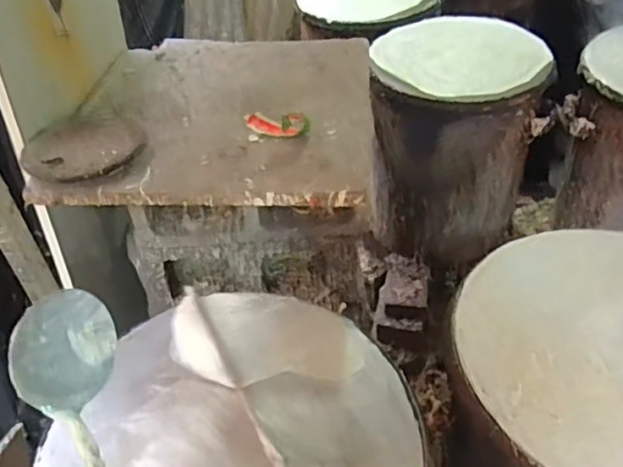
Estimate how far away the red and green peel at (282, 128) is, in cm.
76.6
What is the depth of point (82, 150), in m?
0.754
